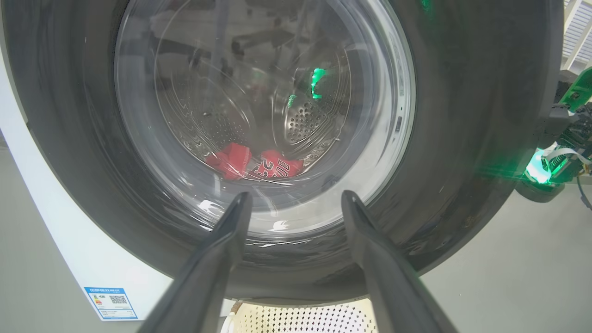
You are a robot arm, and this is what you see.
depth from camera for point (51, 52)
No need to be exact. Reply in plain English.
About 18 cm.
How far off is point (64, 247) from whoever took this picture? No need to be exact. Reply in plain English.
Roughly 34 cm from the viewpoint.
Depth to point (540, 301), please. No need to be exact. Reply in plain English.
The camera is 64 cm from point (540, 301).
What depth would a depth sensor at the camera report for point (75, 51)? No need to be exact. Reply in plain English.
I'd say 20 cm.
